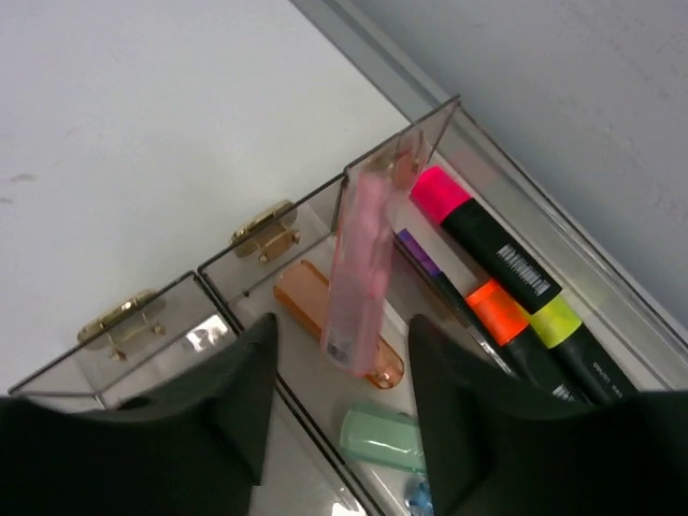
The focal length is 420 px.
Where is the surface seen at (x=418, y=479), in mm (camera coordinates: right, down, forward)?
(35, 113, 218)

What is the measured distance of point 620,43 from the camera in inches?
9.06

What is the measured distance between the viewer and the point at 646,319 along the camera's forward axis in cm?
27.9

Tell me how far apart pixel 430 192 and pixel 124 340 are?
0.18 m

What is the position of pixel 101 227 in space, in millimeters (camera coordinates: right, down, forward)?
(-144, -21, 241)

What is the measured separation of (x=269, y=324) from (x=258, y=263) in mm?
89

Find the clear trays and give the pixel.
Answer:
(399, 139)

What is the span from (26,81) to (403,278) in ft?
0.88

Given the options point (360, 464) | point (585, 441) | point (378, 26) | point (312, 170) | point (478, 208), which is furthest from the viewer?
point (378, 26)

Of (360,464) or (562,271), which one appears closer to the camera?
(360,464)

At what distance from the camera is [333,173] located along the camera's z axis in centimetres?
27.0

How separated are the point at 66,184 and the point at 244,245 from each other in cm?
13.6

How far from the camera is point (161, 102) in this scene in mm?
271

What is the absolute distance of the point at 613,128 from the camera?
0.853ft

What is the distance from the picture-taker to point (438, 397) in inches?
3.83

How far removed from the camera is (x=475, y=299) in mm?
235

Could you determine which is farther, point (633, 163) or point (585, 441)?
point (633, 163)

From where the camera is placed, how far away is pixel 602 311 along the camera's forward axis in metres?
0.27
